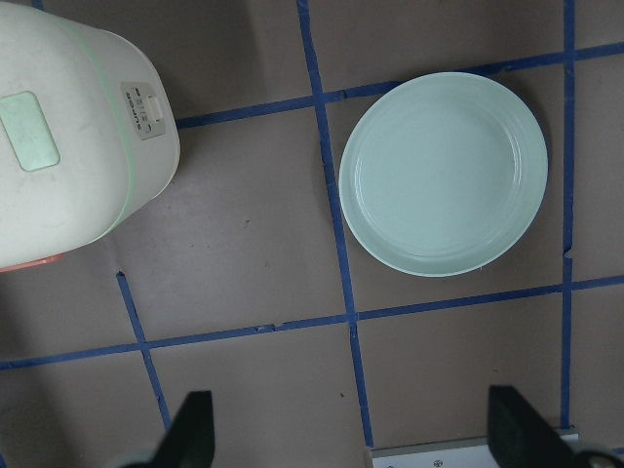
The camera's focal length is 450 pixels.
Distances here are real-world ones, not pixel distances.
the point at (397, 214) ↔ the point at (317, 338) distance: 17.4 centimetres
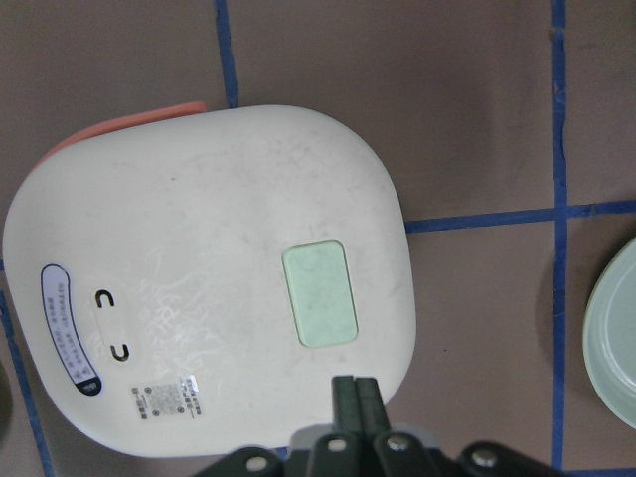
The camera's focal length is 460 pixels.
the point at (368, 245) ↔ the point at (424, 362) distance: 24.0 centimetres
